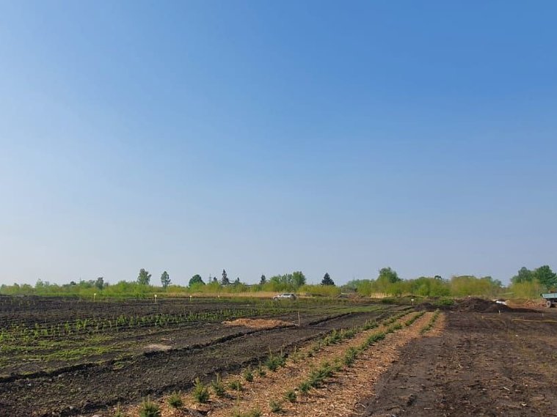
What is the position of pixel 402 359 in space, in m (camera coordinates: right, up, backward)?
(3.95, -4.83, -14.42)

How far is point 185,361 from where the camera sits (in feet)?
44.6

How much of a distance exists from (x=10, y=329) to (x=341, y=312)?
26.6m

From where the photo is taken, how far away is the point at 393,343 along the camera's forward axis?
61.2ft

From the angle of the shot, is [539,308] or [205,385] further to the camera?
[539,308]

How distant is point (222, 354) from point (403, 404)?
7731mm

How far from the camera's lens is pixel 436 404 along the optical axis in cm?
881

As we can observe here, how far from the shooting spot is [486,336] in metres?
22.0

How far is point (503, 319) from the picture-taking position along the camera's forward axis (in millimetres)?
35253

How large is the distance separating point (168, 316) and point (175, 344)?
14759mm

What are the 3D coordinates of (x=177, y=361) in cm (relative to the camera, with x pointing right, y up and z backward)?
(-305, -466, -1356)

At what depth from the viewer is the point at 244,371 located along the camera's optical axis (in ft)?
38.7

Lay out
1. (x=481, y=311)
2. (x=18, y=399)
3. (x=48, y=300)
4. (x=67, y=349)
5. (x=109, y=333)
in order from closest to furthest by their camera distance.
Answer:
(x=18, y=399) < (x=67, y=349) < (x=109, y=333) < (x=481, y=311) < (x=48, y=300)

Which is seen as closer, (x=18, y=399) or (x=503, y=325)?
(x=18, y=399)

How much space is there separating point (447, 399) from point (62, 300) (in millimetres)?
62822

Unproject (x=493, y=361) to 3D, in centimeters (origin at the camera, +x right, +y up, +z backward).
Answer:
(666, -477, -1409)

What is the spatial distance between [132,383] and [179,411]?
2.81 metres

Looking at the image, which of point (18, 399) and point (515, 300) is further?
point (515, 300)

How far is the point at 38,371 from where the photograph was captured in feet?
37.8

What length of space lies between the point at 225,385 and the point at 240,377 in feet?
3.13

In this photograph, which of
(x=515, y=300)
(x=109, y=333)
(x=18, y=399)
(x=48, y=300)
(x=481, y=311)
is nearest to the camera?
(x=18, y=399)

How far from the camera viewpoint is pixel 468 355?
15.3 meters

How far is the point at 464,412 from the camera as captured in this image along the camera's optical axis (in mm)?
8245
